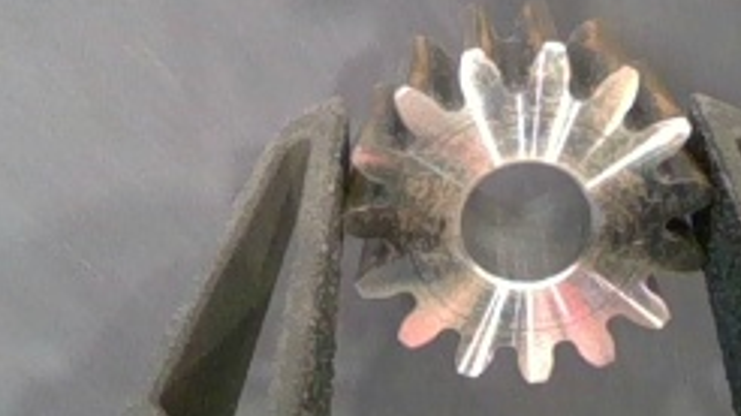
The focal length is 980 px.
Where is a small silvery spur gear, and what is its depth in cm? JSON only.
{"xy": [507, 185], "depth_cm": 11.5}
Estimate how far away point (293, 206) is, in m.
0.103
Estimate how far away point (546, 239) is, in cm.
11.2
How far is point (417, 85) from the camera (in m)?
0.111
